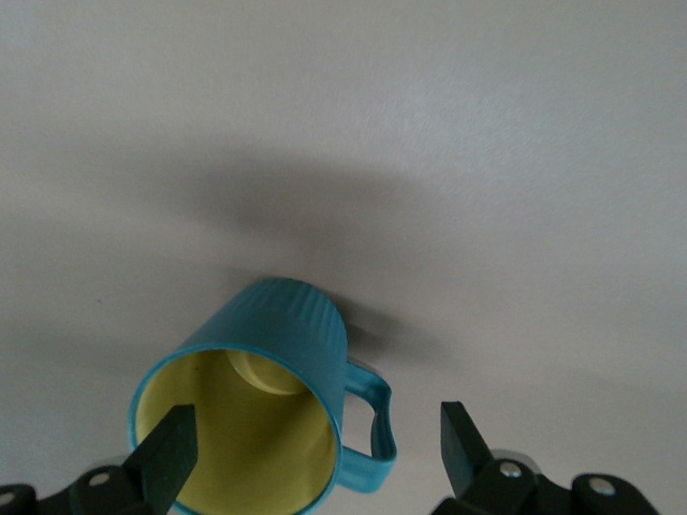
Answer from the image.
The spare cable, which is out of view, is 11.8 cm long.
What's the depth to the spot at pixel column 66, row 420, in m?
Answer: 0.256 m.
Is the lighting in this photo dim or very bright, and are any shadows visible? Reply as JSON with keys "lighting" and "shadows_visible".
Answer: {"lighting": "dim", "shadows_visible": true}
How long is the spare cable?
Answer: 11.8 cm
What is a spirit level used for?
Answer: It is used to check whether a surface is level or upright.
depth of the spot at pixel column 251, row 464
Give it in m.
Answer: 0.190 m.
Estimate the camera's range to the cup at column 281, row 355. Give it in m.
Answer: 0.150 m.
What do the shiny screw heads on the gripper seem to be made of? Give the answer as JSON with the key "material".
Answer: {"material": "metal"}
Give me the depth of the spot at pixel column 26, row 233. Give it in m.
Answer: 0.227 m.
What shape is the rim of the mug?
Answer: Round
